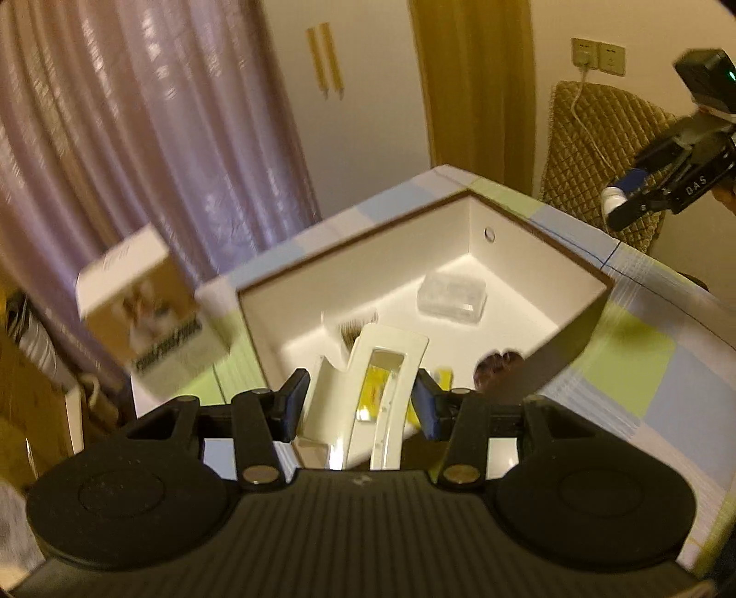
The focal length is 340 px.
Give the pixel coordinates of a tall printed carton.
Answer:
[152, 318]

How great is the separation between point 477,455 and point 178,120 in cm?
140.0

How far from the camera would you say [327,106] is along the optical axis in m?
1.01

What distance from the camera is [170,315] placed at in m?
0.37

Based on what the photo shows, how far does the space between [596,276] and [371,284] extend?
28.5 centimetres

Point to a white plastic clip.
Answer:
(368, 396)

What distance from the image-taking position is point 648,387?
0.29 meters

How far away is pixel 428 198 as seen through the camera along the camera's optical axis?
669 mm

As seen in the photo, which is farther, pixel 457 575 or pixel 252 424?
pixel 252 424

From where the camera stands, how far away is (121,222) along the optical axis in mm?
1083

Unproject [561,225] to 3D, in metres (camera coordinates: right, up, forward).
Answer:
(0.361, 0.120, 0.535)

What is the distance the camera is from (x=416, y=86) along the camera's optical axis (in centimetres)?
66.2

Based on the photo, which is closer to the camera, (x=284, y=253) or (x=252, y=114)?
(x=284, y=253)

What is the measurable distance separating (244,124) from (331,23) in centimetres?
63.3

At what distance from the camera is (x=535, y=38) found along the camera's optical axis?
0.72 m

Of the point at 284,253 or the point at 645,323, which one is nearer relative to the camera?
the point at 645,323

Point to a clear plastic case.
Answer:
(451, 300)

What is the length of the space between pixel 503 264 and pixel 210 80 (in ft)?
4.07

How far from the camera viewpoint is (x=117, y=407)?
4.077 ft

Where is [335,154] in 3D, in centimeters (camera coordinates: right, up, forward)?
(-9.5, 49.5, 116.5)
